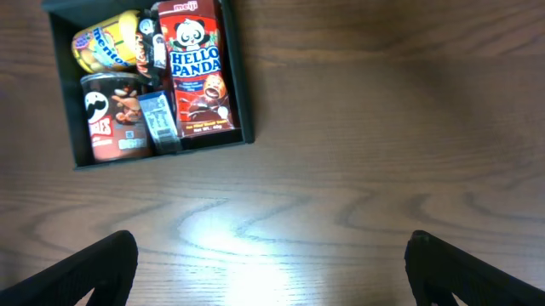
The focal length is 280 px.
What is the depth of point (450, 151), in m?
0.37
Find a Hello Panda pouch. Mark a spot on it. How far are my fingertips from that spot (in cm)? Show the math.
Where the fingertips would meet: at (269, 252), depth ≈ 9.5 cm
Hello Panda pouch: at (188, 19), depth ≈ 28.0 cm
Ahead = object depth - fingertip depth = 28.0 - 9.5 = 18.5 cm
Right of the fingertips ≈ -8.3 cm
Down from the fingertips ≈ -16.9 cm
Total distance = √(ahead² + right² + down²) = √(18.5² + (-8.3)² + (-16.9)²) = 26.4 cm
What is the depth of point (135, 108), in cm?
32.5
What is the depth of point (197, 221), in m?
0.38
